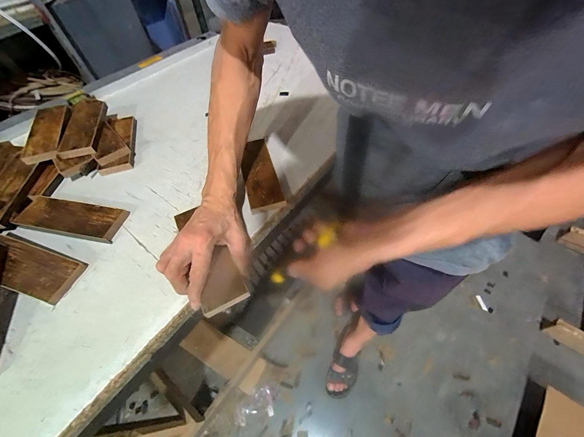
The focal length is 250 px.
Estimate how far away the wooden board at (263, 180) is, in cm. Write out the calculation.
Opposite edges: (250, 141), (269, 210)
Real size ≈ 13.0 cm
Size in the image = √((269 - 250)² + (210 - 141)²) = 72 px
Depth = focal length × real size / size in the image = 250 × 13.0 / 72 = 45.1 cm
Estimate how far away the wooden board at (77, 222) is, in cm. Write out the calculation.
Opposite edges: (22, 210), (120, 227)
Real size ≈ 16.6 cm
Size in the image = √((120 - 22)² + (227 - 210)²) = 99 px
Depth = focal length × real size / size in the image = 250 × 16.6 / 99 = 41.9 cm
